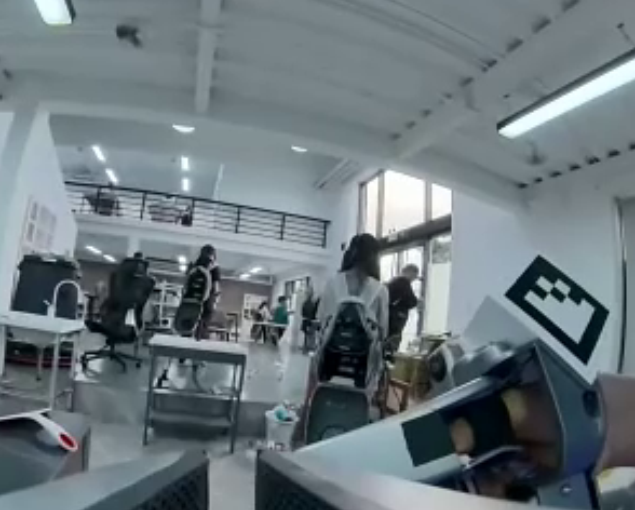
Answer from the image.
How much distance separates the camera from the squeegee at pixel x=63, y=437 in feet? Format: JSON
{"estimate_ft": 1.4}

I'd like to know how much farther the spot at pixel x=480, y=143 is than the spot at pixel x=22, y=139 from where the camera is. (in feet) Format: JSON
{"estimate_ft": 4.3}

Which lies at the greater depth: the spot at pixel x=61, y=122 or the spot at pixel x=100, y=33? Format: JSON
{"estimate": "spot at pixel x=61, y=122"}

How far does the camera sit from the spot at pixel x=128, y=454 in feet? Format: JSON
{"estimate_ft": 5.6}

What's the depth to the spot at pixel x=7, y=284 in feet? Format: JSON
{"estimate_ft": 6.2}

